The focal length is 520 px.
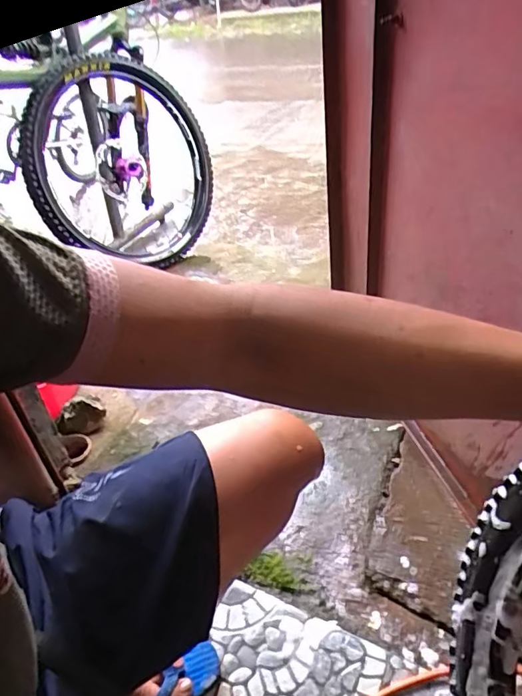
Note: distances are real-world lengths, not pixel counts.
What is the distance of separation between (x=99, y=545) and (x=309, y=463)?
24.4cm

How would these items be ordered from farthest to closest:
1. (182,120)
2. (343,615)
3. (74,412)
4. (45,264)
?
(182,120), (74,412), (343,615), (45,264)

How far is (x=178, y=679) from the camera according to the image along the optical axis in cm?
70.8

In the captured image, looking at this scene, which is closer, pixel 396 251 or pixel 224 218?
pixel 396 251

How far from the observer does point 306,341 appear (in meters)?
0.312

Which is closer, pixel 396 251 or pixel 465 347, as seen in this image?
pixel 465 347

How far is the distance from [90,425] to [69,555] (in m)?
0.710

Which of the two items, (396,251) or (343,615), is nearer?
(343,615)

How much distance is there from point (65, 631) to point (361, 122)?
2.883 ft

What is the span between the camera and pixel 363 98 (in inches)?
34.35

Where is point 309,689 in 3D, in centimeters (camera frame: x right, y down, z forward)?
(6.7, 47.1, 71.2)

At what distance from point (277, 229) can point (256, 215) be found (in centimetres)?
23.2

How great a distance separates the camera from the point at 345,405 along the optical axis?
1.093 feet

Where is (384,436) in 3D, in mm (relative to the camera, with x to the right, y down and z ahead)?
(261, 186, 1090)

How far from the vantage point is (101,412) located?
119.3 centimetres

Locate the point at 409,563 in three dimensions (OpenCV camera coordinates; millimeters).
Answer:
(250, 363, 868)

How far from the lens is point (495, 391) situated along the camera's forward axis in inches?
11.85

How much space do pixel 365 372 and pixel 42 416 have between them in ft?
2.670

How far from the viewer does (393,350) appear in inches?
12.07

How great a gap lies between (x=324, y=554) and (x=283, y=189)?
6.186 ft

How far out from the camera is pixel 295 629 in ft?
2.540

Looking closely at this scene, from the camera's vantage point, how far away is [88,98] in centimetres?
155.5

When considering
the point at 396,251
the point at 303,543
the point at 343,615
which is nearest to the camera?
the point at 343,615
